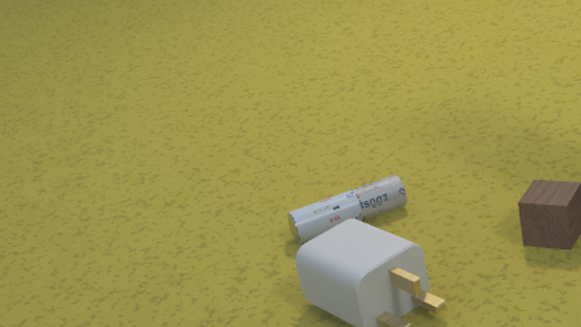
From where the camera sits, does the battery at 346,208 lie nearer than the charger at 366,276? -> no
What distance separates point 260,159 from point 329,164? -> 0.054 m
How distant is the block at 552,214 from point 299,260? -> 0.125 m
